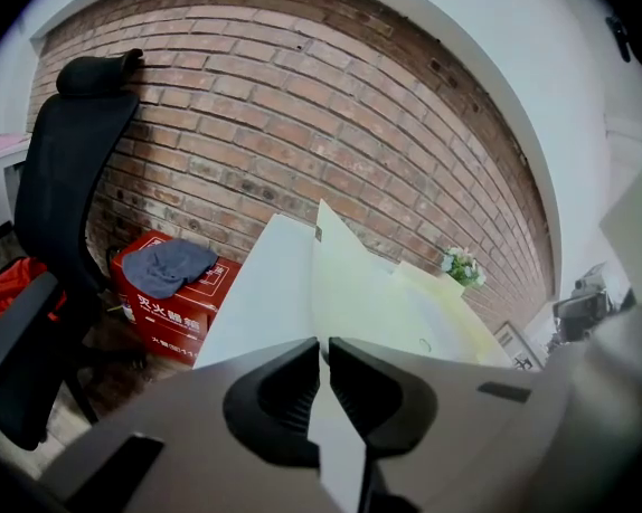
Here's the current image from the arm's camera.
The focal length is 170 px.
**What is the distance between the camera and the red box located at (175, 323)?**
Around 397 mm.

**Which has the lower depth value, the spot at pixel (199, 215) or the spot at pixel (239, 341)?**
The spot at pixel (239, 341).

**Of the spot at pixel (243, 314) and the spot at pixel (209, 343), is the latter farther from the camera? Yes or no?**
No.

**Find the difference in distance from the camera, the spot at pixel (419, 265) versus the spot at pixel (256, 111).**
Around 279 mm.

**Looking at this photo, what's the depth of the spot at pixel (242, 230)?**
Around 488 mm.

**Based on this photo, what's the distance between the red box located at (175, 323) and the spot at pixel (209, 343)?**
Around 452 mm.

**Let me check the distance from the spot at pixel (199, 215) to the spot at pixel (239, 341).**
Around 477 mm.

